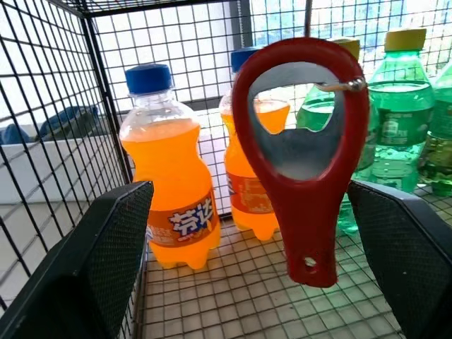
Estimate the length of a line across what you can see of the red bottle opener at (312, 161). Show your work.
Physical size ≈ 3.6 cm
Opposite edges: (241, 147), (354, 170)
Size in the image = sqrt((354 - 241)^2 + (170 - 147)^2) = 115 px
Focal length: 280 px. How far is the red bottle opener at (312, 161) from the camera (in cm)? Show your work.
Distance = focal length * physical size / size in the image = 280 * 3.6 / 115 = 8.8 cm
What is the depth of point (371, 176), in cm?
25.2
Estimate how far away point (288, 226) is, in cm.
9.6
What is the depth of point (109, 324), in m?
0.064
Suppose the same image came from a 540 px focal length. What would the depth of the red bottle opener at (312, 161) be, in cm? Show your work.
Distance = focal length * physical size / size in the image = 540 * 3.6 / 115 = 16.9 cm
